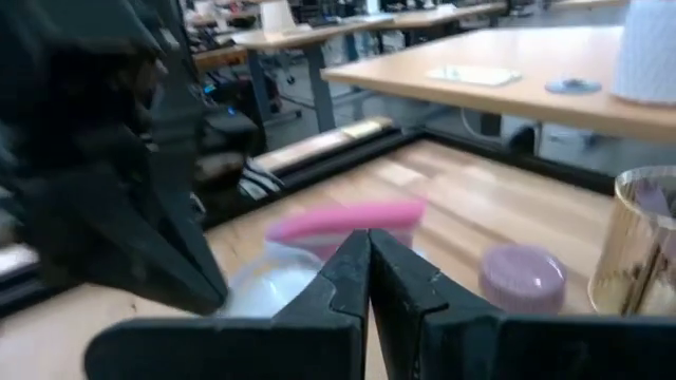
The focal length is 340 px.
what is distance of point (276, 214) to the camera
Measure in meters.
Around 0.450 m.
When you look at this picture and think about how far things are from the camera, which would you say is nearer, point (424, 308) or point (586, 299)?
The nearer one is point (424, 308).
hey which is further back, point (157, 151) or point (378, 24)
It's point (378, 24).
